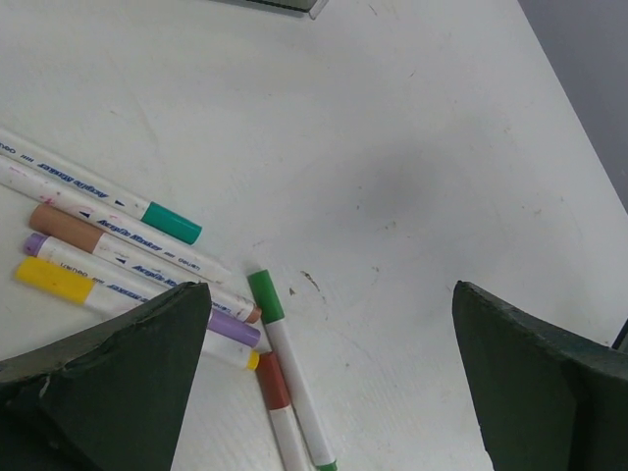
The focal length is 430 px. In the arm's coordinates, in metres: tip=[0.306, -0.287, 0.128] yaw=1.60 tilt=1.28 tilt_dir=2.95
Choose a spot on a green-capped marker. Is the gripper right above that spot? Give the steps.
Green-capped marker: at (261, 285)
Where the gripper would land: (221, 324)
Error right in the picture: about 0.023 m
Error up in the picture: about 0.025 m
Picture right, in the arm's axes = (cos(yaw), sin(yaw)) = (cos(1.60), sin(1.60)) = (-0.029, 1.000)
Picture up, in the arm's axes = (-sin(yaw), cos(yaw)) = (-1.000, -0.029)
Move = error right * picture right + error up * picture up = 0.023 * (-0.029, 1.000) + 0.025 * (-1.000, -0.029) = (-0.026, 0.022) m
Target = tip + move = (0.306, -0.287) + (-0.026, 0.022) = (0.280, -0.265) m
Distance to move = sqrt((-0.026)^2 + 0.022^2) = 0.034 m
Lined up (within 0.02 m)? 0.034 >= 0.02, so no
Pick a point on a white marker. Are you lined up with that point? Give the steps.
White marker: at (10, 174)
Where the gripper would land: (221, 324)
Error right in the picture: about -0.106 m
Error up in the picture: about 0.061 m
Picture right, in the arm's axes = (cos(yaw), sin(yaw)) = (cos(1.60), sin(1.60)) = (-0.029, 1.000)
Picture up, in the arm's axes = (-sin(yaw), cos(yaw)) = (-1.000, -0.029)
Move = error right * picture right + error up * picture up = -0.106 * (-0.029, 1.000) + 0.061 * (-1.000, -0.029) = (-0.058, -0.108) m
Target = tip + move = (0.306, -0.287) + (-0.058, -0.108) = (0.248, -0.395) m
Distance to move = sqrt((-0.058)^2 + (-0.108)^2) = 0.123 m
Lined up (within 0.02 m)? 0.123 >= 0.02, so no
